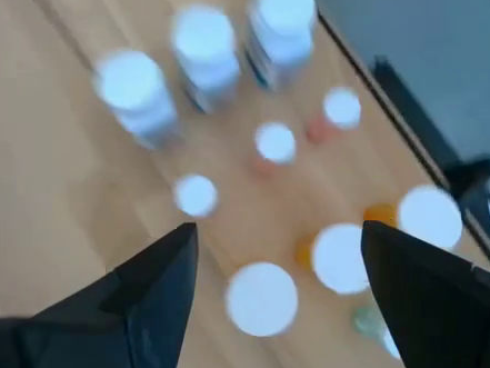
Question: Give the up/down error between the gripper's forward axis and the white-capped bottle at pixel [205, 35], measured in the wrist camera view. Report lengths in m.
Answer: Up: 0.060m

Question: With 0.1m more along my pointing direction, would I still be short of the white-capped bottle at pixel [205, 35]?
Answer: Yes

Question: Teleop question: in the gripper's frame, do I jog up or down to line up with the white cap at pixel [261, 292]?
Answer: Down

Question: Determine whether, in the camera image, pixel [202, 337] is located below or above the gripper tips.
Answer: Below

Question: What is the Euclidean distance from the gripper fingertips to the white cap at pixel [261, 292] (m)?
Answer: Approx. 0.126m

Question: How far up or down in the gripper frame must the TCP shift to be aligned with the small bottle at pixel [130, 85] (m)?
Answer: Up: 0.031m

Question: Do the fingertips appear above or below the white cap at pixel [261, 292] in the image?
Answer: Above

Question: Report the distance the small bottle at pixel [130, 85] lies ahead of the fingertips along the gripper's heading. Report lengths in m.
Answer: Approx. 0.132m

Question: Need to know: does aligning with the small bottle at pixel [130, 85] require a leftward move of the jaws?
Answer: Yes

